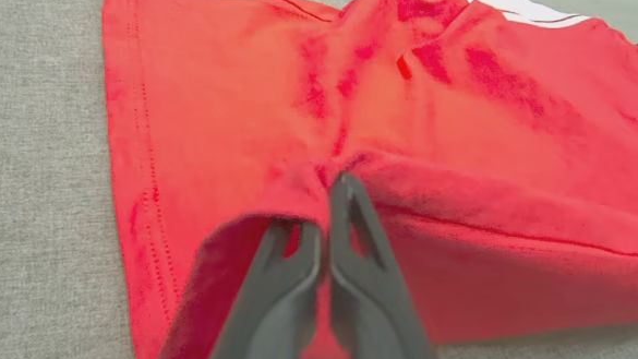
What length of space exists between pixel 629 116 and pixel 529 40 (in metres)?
0.084

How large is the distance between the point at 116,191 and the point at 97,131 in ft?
0.115

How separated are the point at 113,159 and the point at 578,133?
26.2 cm

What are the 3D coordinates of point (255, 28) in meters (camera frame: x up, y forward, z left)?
(0.086, 0.297, 0.036)

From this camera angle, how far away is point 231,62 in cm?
27.4

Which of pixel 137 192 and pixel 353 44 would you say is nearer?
pixel 137 192

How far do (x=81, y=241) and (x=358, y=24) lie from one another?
0.194 m

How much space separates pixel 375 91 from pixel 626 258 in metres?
0.154

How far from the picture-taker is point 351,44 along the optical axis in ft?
0.978

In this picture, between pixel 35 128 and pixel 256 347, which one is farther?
pixel 35 128

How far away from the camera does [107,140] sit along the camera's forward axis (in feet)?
0.727

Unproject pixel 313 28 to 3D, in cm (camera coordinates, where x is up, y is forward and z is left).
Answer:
(8.9, 30.9, 0.3)

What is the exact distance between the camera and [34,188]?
0.199m

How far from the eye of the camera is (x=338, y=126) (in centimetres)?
26.2

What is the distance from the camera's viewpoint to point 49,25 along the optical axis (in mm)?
258

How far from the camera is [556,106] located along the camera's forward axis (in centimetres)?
32.7

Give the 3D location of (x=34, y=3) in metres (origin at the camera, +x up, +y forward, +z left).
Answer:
(0.092, 0.268, 0.148)

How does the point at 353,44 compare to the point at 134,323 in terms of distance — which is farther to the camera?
the point at 353,44

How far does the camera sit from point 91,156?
0.704 feet

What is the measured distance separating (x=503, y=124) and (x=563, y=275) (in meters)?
0.149

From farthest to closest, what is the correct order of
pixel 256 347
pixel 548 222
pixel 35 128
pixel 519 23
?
pixel 519 23 > pixel 35 128 > pixel 548 222 > pixel 256 347

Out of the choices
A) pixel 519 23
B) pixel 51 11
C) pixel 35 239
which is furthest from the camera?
pixel 519 23

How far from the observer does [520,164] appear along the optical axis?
28.4cm
